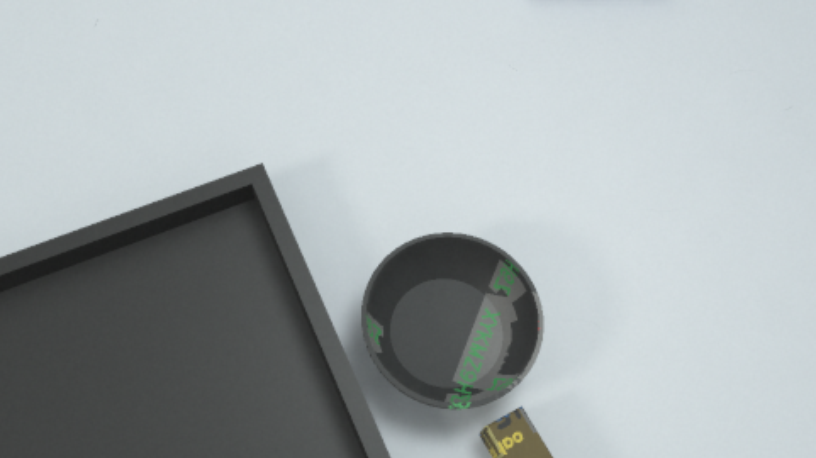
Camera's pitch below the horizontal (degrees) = 66
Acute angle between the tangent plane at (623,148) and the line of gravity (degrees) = 90
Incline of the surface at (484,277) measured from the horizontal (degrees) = 50
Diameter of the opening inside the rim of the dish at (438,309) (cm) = 7
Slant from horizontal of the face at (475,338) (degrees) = 0
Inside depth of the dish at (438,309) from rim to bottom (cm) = 2
